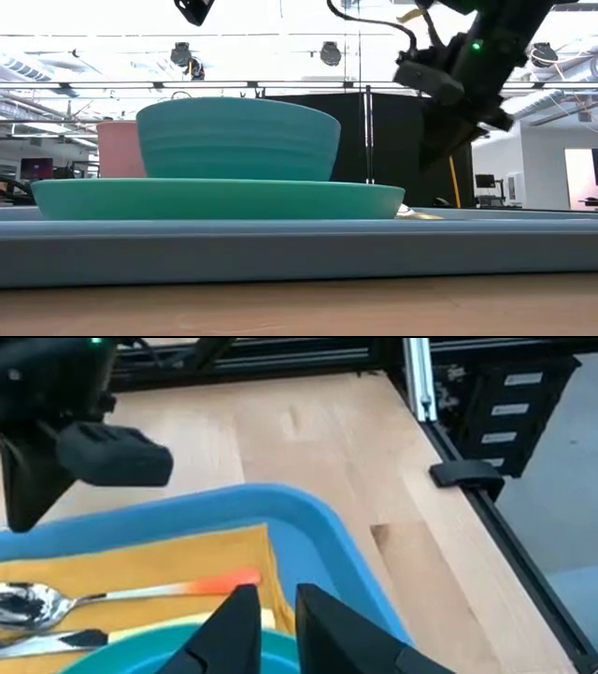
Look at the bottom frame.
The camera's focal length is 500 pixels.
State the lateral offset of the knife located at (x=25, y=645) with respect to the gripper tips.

Left 14.5 centimetres

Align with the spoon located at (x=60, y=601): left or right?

Left

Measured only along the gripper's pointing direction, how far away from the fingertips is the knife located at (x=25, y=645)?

Roughly 18.4 centimetres

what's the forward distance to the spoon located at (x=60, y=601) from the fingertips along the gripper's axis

Roughly 21.3 centimetres

